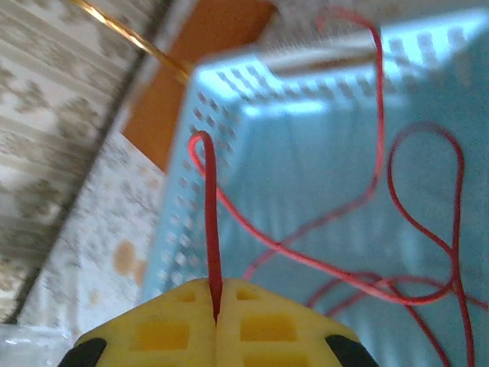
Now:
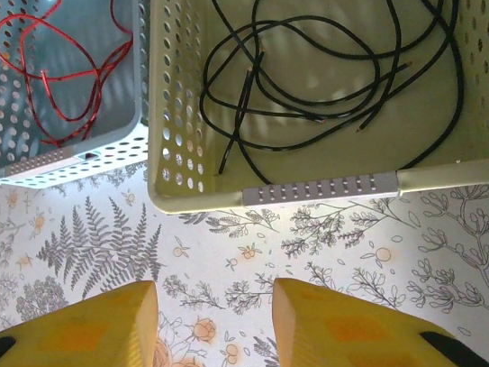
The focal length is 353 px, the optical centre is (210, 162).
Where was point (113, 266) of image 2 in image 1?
out of view
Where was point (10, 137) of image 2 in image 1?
hidden
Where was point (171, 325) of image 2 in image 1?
out of view
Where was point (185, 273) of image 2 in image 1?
out of view
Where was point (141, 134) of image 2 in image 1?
out of view
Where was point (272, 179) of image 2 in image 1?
out of view
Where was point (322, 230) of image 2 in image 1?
out of view
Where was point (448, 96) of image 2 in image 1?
out of view
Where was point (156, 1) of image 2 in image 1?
out of view
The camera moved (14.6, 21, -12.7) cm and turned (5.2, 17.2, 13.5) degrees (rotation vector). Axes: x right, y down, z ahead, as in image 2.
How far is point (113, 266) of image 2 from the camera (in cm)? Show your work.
Match in image 1: out of view, so can't triangulate
Depth ≈ 32.8 cm
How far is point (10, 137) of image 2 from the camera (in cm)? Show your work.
Match in image 1: hidden, so can't triangulate
Depth ≈ 37.5 cm
